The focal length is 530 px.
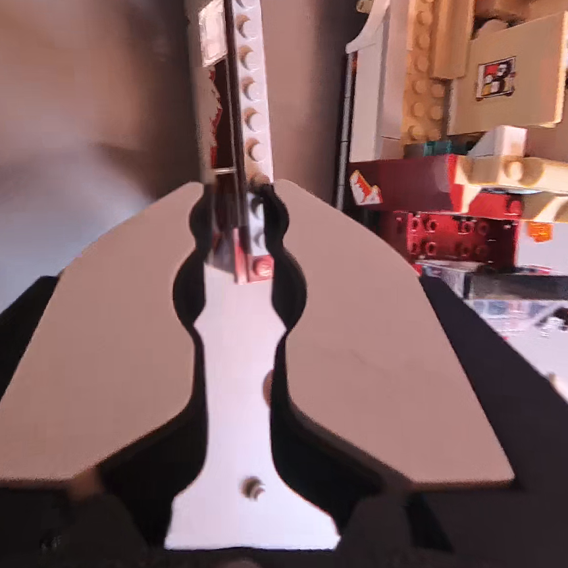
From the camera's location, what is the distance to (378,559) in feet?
0.186

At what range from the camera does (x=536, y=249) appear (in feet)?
0.832

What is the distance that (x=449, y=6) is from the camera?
182 millimetres

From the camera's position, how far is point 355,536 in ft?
0.203

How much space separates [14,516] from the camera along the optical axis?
2.39 inches

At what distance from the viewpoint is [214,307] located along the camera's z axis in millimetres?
185

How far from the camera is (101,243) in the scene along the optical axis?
0.101 metres

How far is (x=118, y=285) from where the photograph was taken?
92 mm
